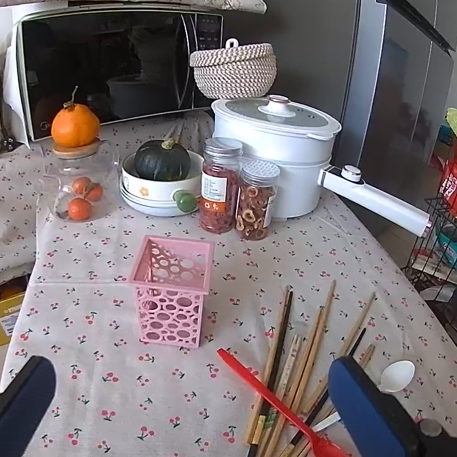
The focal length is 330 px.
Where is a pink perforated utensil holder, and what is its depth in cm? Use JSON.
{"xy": [171, 275], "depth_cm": 38.0}
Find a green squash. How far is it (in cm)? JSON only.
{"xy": [159, 160], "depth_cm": 52.1}
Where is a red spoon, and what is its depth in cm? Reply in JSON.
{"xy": [330, 454], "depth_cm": 25.7}
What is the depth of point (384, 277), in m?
0.462
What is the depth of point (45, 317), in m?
0.380
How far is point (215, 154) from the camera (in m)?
0.446
